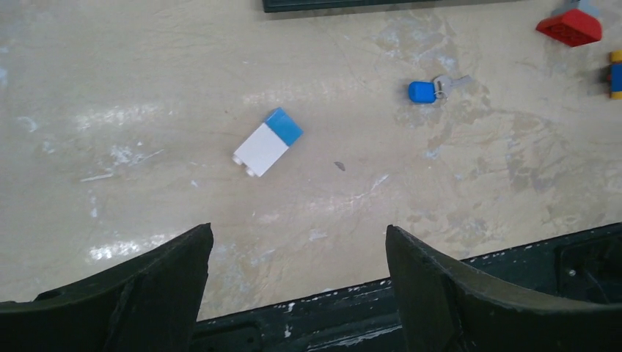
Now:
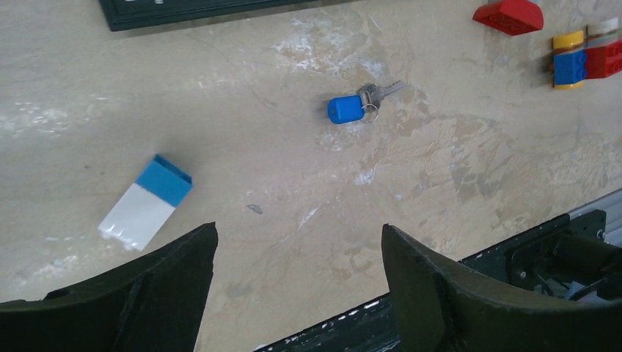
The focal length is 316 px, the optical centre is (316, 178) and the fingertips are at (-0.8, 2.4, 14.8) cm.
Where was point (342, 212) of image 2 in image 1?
[409, 181]
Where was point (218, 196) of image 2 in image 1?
[315, 149]
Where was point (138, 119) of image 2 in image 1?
[266, 81]
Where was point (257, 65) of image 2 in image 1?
[356, 50]
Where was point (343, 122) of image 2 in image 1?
[419, 102]
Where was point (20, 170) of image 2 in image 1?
[183, 108]
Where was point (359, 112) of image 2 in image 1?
[432, 97]
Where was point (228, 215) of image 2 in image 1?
[318, 167]
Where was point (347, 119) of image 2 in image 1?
[422, 100]
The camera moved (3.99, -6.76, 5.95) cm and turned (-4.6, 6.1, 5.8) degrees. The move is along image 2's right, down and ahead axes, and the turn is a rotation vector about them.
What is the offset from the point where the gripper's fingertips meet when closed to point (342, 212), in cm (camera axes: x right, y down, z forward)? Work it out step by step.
Match in image 1: (409, 181)
Lens distortion: small
Corrected for the turn = (409, 181) rotated by (4.6, -6.1, -5.8) degrees = (372, 148)
Parallax in y = 148 − 212 = -64 px
Pixels from centre = 148 − 178 = -30 px
Depth = (focal length × move down − pixels from centre × move ahead) ÷ parallax = (316 × (-6.76) − (-30) × 5.95) ÷ (-64) = (-2136.16 − (-178.5)) ÷ (-64) = -1957.66 ÷ (-64) = 30.6 cm
Right of the camera = (x − centre x) × depth ÷ focal length = (342 − 316) × 30.6 ÷ 316 = 2.5 cm
Down from the camera = (y − centre y) × depth ÷ focal length = (212 − 178) × 30.6 ÷ 316 = 3.3 cm
From the fingertips = (right, down, depth) − fingertips = (2.5, 3.3, 30.6) − (-0.8, 2.4, 14.8) = (3.3, 0.9, 15.8) cm
Is that point where the fingertips would close? no
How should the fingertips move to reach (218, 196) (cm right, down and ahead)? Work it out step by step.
Match in image 1: (315, 149)
Lens distortion: small
Corrected for the turn = (315, 149) rotated by (4.6, -6.1, -5.8) degrees = (277, 125)
Parallax in y = 125 − 196 = -71 px
Pixels from centre = 125 − 178 = -53 px
Depth = (focal length × move down − pixels from centre × move ahead) ÷ parallax = (316 × (-6.76) − (-53) × 5.95) ÷ (-71) = (-2136.16 − (-315.35)) ÷ (-71) = -1820.81 ÷ (-71) = 25.6 cm
Right of the camera = (x − centre x) × depth ÷ focal length = (218 − 316) × 25.6 ÷ 316 = -7.9 cm
Down from the camera = (y − centre y) × depth ÷ focal length = (196 − 178) × 25.6 ÷ 316 = 1.5 cm
From the fingertips = (right, down, depth) − fingertips = (-7.9, 1.5, 25.6) − (-0.8, 2.4, 14.8) = (-7.1, -0.9, 10.8) cm
Is that point where the fingertips would close? no
